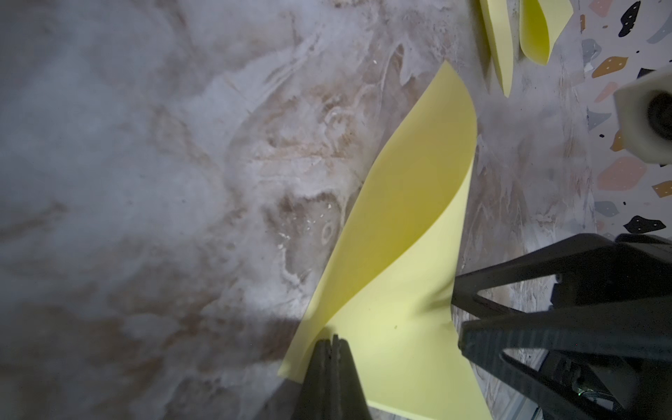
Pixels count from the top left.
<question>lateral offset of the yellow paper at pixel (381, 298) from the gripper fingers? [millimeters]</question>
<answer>The TCP must translate sideways to align with the yellow paper at pixel (381, 298), by 22 mm right.</answer>
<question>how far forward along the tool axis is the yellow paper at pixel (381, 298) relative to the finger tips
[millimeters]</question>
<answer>Moving straight along its axis, the tool tip reaches the level of the yellow paper at pixel (381, 298) after 16 mm.</answer>
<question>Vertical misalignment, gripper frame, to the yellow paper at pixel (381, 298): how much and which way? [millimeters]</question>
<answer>In the end effector frame, the vertical misalignment between the approach axis and the yellow paper at pixel (381, 298) is 9 mm up.</answer>
